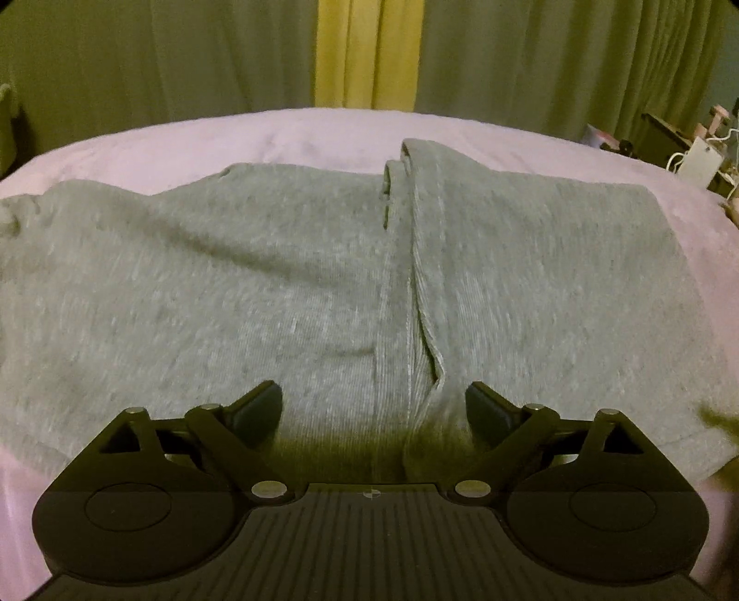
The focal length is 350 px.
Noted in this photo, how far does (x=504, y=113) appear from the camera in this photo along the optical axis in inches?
40.47

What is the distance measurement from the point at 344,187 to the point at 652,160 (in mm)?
1493

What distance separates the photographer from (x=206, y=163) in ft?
1.040

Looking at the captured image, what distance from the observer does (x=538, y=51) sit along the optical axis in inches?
32.57

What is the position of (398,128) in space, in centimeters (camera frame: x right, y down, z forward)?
(2.6, -22.3, 39.3)

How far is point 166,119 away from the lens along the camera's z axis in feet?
2.893

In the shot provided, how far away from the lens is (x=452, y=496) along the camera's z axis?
2.39 inches

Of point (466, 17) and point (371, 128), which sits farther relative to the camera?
point (466, 17)

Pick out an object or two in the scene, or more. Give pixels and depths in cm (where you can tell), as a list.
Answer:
- yellow strip (365, 51): 85.2 cm
- bed (323, 138): 35.8 cm
- pants (230, 286)

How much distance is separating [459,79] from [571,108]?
45.1 centimetres

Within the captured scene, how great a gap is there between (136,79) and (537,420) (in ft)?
4.308

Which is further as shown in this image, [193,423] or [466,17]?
[466,17]

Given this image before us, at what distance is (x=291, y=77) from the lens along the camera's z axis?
904mm

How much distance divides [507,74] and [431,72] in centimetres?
26.1

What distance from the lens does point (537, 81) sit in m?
0.917

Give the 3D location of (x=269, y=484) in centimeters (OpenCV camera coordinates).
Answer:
(-2.2, 3.6, 6.2)

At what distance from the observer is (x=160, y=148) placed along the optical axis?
13.68 inches

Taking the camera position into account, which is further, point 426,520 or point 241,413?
point 241,413
